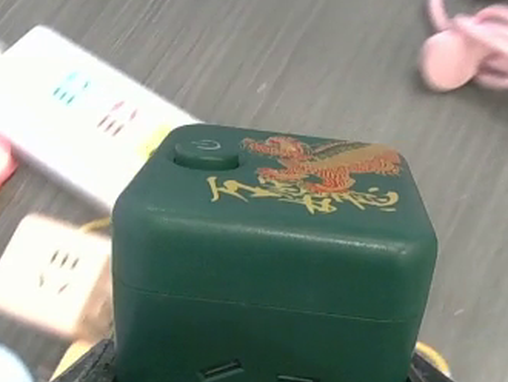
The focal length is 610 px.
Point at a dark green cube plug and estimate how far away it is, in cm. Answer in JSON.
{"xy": [274, 254], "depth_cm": 9.8}
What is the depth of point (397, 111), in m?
0.41
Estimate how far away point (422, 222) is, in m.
0.10
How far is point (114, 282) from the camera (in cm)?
10.6
